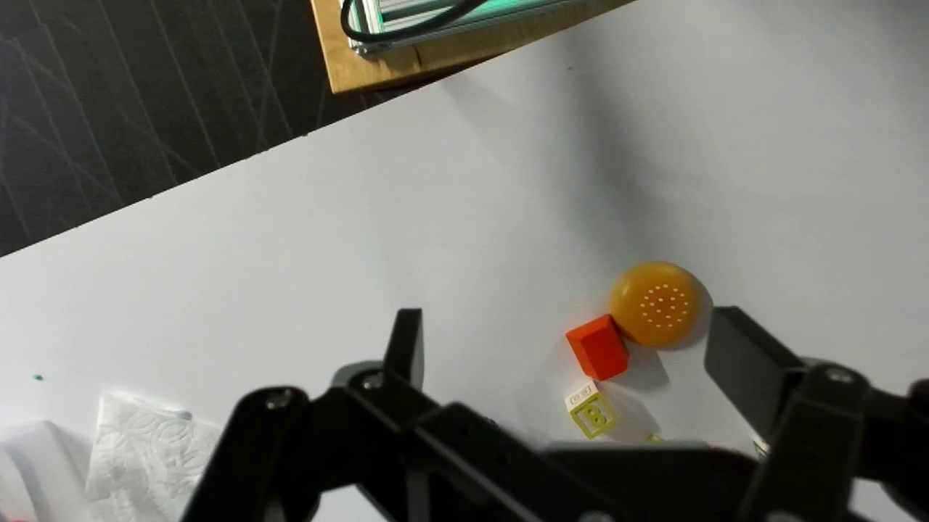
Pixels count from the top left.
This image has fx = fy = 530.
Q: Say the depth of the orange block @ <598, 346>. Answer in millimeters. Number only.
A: 425
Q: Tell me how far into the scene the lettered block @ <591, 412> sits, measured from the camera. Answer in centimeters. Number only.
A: 43.4
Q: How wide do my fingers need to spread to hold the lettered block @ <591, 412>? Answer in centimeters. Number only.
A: 3.2
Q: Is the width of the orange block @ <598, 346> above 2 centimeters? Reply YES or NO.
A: YES
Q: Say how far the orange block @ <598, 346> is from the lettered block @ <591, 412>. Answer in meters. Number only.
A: 0.056
